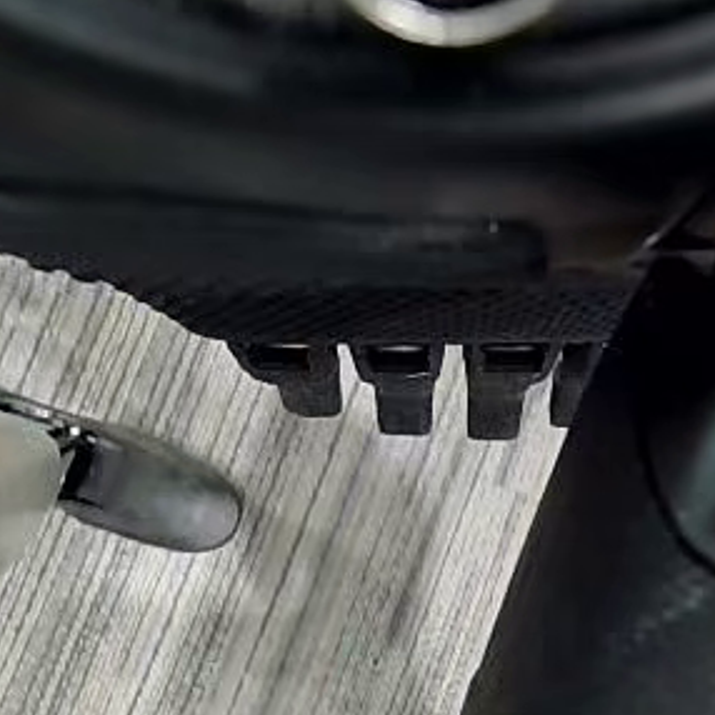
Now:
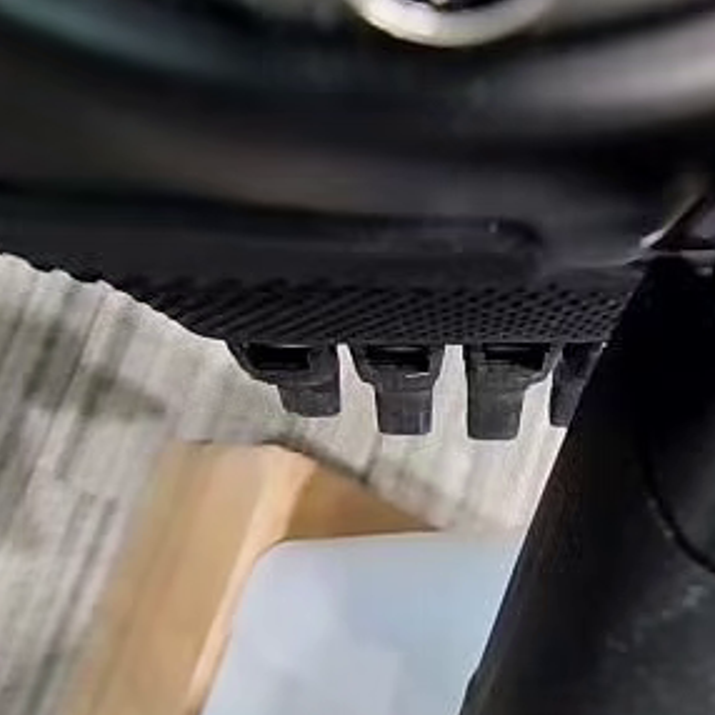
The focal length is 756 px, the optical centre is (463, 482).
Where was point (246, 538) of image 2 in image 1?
hidden
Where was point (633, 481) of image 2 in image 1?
on the gripper
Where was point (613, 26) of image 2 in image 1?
on the gripper
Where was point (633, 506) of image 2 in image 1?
on the gripper
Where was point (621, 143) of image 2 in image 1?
on the gripper
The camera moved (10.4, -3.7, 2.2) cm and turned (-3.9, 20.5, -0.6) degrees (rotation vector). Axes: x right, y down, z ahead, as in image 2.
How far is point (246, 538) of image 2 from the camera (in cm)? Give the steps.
Same point in image 1: hidden, so can't triangulate
Depth ≈ 54.0 cm
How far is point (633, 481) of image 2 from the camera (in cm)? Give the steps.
Same point in image 1: it moves with the camera, so can't triangulate
Depth ≈ 7.0 cm
